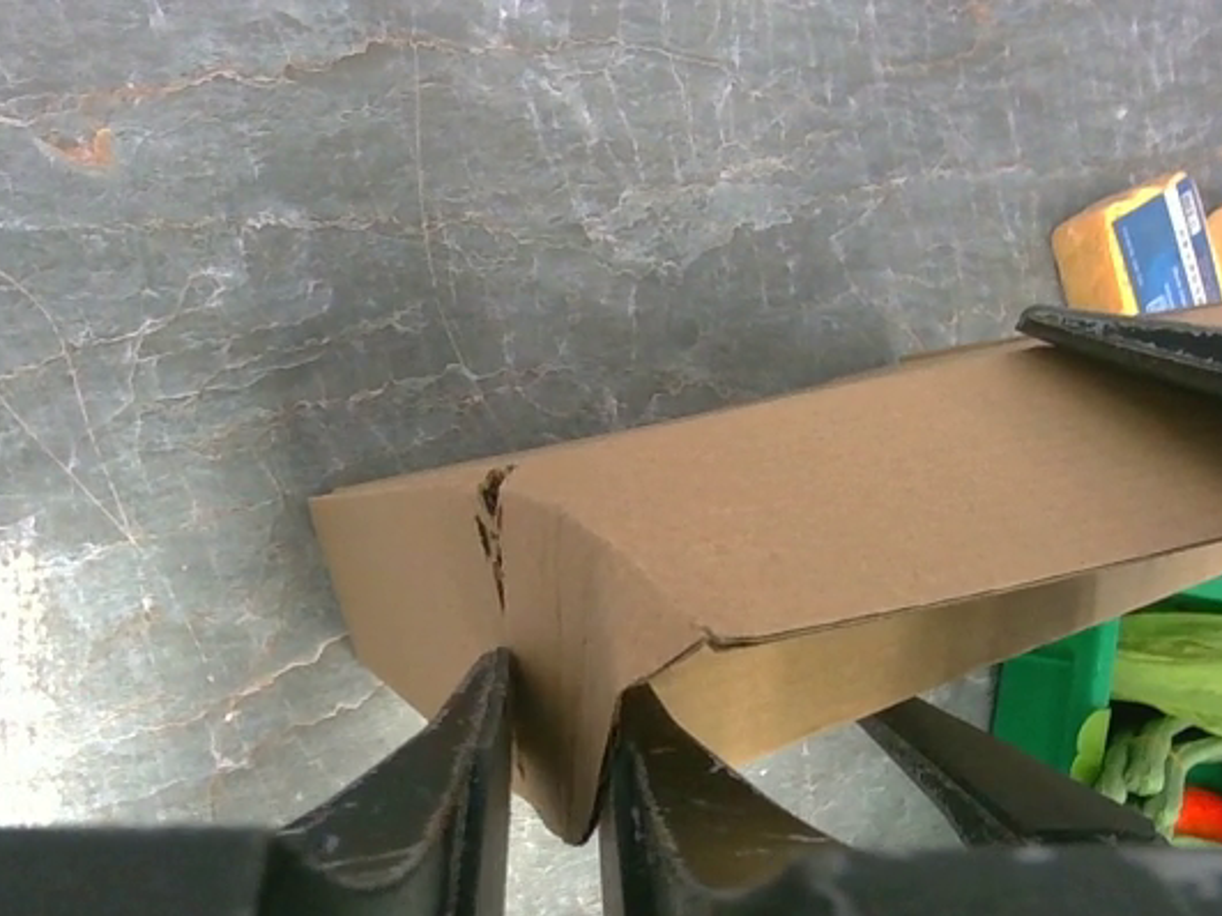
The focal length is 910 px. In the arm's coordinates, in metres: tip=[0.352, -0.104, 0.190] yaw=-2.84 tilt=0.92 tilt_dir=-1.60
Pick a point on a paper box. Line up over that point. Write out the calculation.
Paper box: at (795, 562)
Where the gripper would land: (552, 672)
Error right in the image ≈ 0.016 m
Error up in the image ≈ 0.019 m
Image right, in the arm's axes = (cos(yaw), sin(yaw)) = (cos(-2.84), sin(-2.84)) = (-0.955, -0.297)
Image up, in the arm's axes = (-sin(yaw), cos(yaw)) = (0.297, -0.955)
Move = error right · image right + error up · image up = 0.016 · (-0.955, -0.297) + 0.019 · (0.297, -0.955) = (-0.010, -0.023) m
New position = tip + move = (0.352, -0.104) + (-0.010, -0.023) = (0.342, -0.127) m
Distance to move = √((-0.010)² + (-0.023)²) = 0.025 m
Lined up to begin with (within 0.02 m)? 0.025 ≥ 0.02, so no
